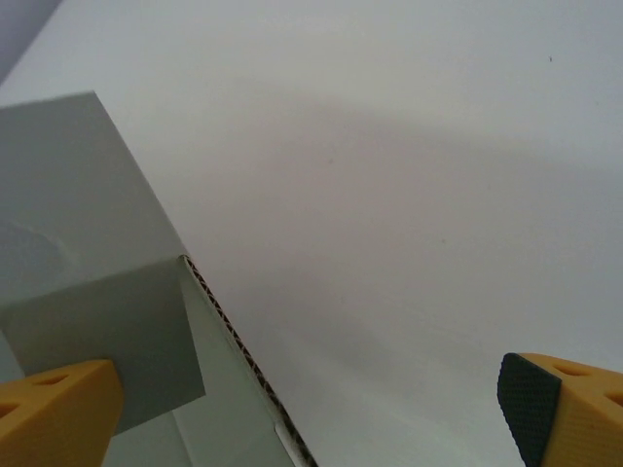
Input: Please report the distance between the lens and the paper box @ x=87, y=233.
[1] 0.09 meters
[2] 0.03 meters
[3] 0.06 meters
[4] 0.04 meters
Output: 1
Input: How far from the spot at pixel x=385, y=284 is the paper box @ x=87, y=233?
[1] 0.31 meters
[2] 0.11 meters
[3] 0.51 meters
[4] 0.19 meters
Output: 4
Input: Given the spot at pixel x=30, y=155 and the spot at pixel x=518, y=328, return the one farther from the camera.
[1] the spot at pixel x=518, y=328
[2] the spot at pixel x=30, y=155
Output: 1
